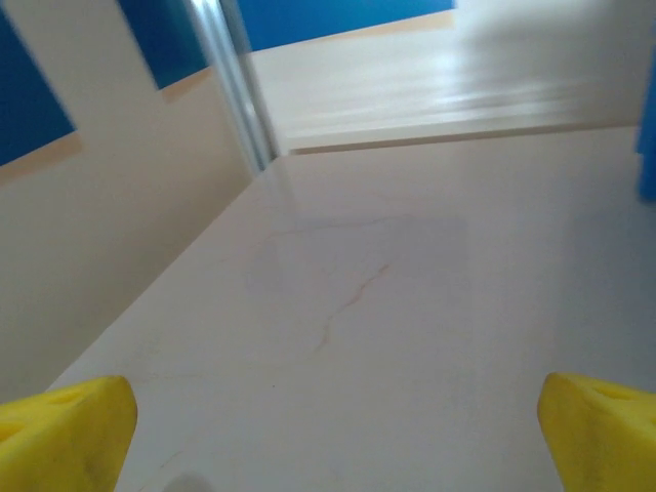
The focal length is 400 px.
Depth difference? the spot at pixel column 573, row 190 vs. the spot at pixel column 385, row 297. Give it in mm. No need to be exact. Number only.
53
